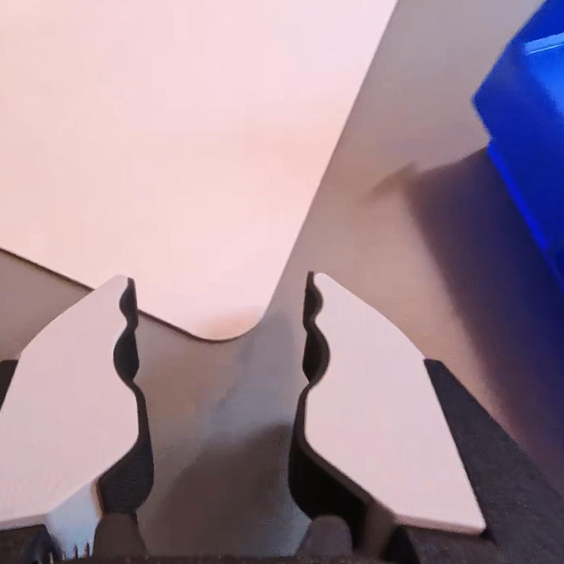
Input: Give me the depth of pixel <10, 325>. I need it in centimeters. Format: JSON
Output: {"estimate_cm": 15}
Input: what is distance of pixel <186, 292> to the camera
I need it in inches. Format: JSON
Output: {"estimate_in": 6}
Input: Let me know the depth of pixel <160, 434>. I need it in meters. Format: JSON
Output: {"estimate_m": 0.14}
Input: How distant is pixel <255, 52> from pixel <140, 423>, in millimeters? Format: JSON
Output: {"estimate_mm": 183}
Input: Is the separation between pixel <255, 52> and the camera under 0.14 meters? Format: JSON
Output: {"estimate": false}
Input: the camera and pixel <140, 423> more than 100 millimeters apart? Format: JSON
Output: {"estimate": false}
